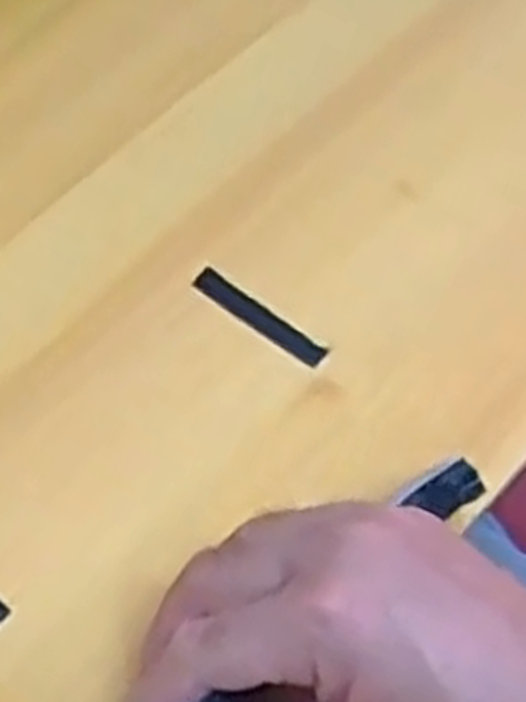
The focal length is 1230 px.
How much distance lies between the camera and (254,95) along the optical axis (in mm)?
553

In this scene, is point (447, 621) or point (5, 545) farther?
point (5, 545)

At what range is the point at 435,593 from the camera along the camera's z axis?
1.150 ft

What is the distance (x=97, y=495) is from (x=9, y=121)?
0.226 meters

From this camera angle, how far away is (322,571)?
0.348 metres

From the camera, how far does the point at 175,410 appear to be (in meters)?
0.470

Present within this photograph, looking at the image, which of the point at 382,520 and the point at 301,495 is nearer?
the point at 382,520

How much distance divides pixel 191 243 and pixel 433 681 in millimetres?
228

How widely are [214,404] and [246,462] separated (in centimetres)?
2.8

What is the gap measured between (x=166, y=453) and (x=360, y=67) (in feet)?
0.717

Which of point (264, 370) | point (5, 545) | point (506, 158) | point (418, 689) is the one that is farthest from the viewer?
point (506, 158)

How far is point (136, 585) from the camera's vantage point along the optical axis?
16.80 inches

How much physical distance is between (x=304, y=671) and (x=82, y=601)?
0.363 feet

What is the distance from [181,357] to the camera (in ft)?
1.582

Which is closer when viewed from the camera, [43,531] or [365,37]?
[43,531]

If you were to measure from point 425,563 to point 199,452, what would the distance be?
0.411ft

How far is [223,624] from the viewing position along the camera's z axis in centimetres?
35.7

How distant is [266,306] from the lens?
49.8 centimetres

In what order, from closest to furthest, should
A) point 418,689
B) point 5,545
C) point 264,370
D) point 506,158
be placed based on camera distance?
point 418,689 → point 5,545 → point 264,370 → point 506,158

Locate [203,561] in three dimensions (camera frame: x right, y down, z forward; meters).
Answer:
(-0.018, 0.064, 0.373)

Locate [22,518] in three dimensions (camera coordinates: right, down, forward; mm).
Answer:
(-87, 61, 439)

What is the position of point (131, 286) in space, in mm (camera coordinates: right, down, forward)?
(-53, -26, 496)

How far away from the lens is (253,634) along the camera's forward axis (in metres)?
0.345
